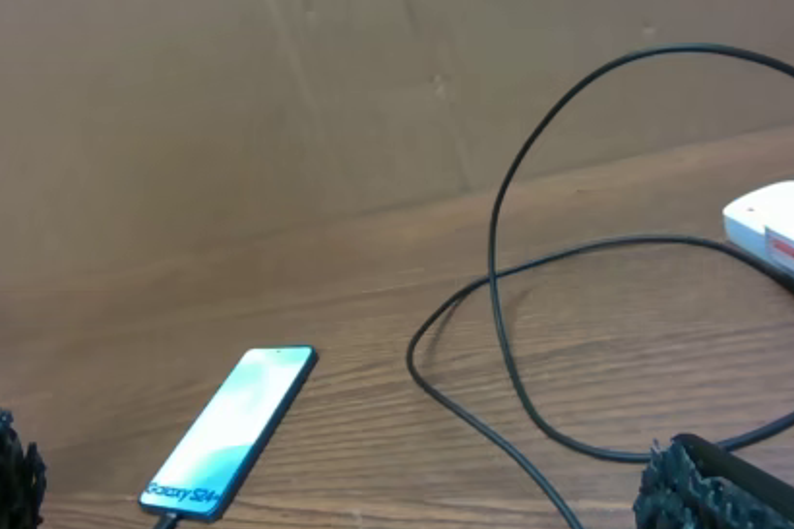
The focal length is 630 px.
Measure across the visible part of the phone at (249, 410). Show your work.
Physical span ≈ 15.4 cm
Endpoints: (175, 512), (295, 348)
Apparent span = sqrt((295 - 175)^2 + (512 - 348)^2) = 203 px
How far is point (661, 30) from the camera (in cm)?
53.8
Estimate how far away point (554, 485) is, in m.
0.334
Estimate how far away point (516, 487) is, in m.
0.341
